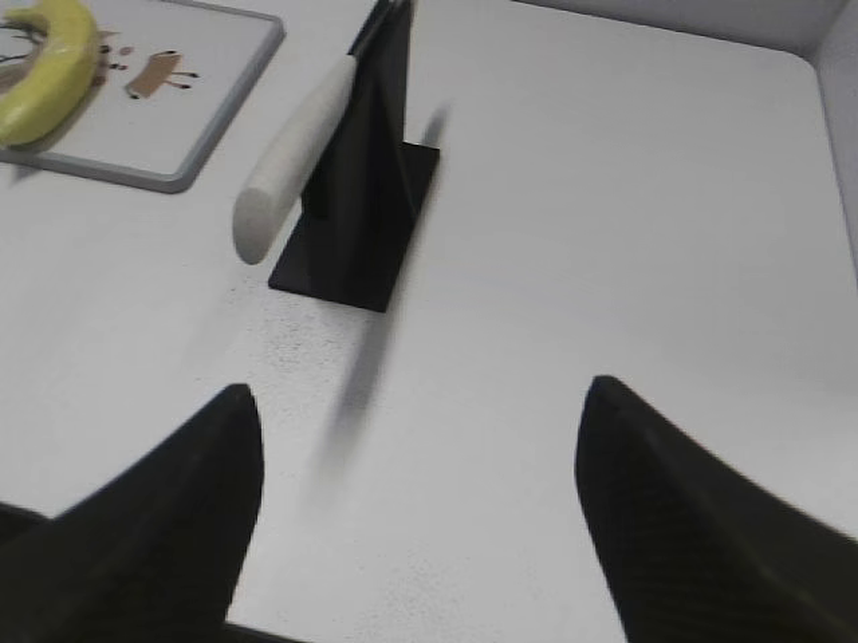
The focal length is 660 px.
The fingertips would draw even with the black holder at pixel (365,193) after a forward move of 0.294 m.
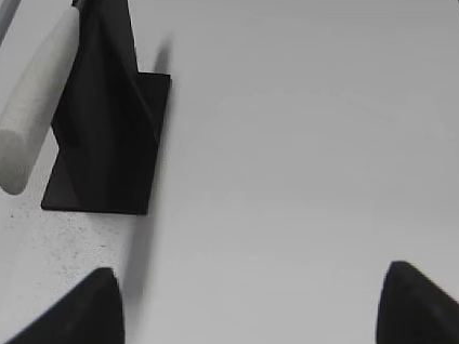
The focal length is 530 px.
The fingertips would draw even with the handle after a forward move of 0.138 m.
